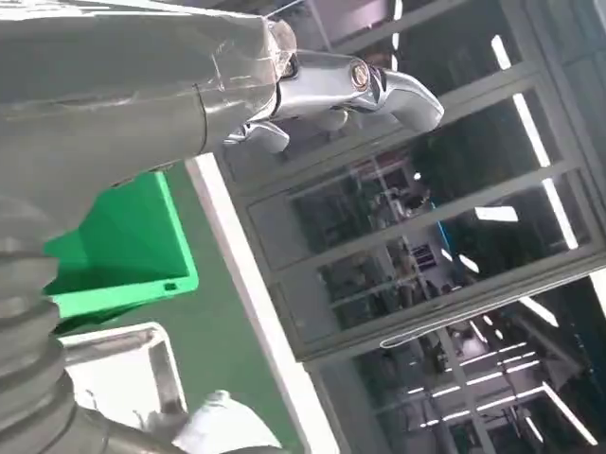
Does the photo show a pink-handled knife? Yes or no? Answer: No.
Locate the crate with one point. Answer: (122, 246)
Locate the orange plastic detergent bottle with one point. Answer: Not in this picture.
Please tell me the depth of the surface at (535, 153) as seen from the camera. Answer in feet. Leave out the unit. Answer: 7.8
